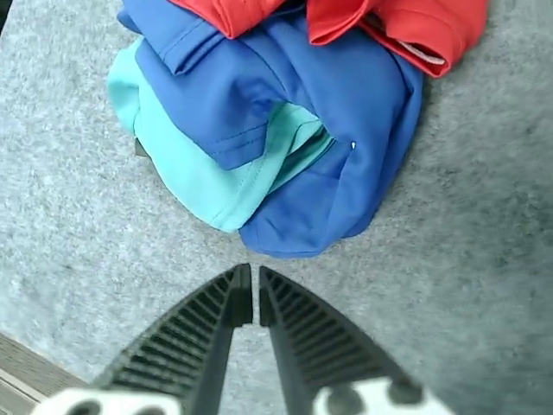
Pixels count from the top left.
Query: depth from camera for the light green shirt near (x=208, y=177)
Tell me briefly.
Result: 232 mm from the camera.
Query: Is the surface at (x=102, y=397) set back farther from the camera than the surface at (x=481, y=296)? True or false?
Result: false
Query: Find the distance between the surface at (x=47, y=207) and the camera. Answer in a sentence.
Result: It's roughly 338 mm from the lens.
